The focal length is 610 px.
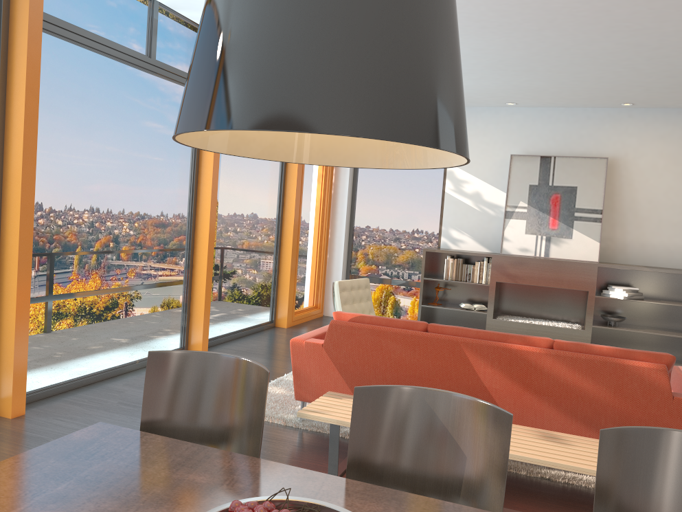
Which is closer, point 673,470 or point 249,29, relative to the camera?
point 249,29

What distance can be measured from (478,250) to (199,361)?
6.74 meters

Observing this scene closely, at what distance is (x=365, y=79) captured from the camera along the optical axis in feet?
3.04

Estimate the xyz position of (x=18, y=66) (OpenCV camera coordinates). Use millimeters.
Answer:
(-2073, -1218, 3919)

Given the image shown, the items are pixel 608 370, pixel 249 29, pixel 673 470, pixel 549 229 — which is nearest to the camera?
pixel 249 29

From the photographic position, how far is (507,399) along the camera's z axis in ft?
12.1

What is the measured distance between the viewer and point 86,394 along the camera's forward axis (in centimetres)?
465

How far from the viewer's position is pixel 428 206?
8765 mm

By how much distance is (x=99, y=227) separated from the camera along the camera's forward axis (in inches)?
193

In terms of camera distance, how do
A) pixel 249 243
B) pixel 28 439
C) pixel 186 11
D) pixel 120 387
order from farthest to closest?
pixel 249 243
pixel 186 11
pixel 120 387
pixel 28 439

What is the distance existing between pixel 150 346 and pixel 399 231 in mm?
4359

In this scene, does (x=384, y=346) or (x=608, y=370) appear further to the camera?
(x=384, y=346)

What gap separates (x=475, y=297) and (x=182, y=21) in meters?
5.08

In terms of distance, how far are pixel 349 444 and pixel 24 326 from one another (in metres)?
3.07

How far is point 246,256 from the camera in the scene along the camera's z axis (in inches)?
283

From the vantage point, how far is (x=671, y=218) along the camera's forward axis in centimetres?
761

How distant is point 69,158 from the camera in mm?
4545

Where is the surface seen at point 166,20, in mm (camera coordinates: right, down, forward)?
(-1557, -2097, 5436)

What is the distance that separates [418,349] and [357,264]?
17.6 ft

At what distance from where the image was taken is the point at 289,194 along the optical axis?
25.8ft

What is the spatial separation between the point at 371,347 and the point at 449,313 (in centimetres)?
471

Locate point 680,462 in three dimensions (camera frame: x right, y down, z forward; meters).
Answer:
(0.93, 0.56, 1.66)

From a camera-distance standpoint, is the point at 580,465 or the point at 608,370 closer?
the point at 580,465
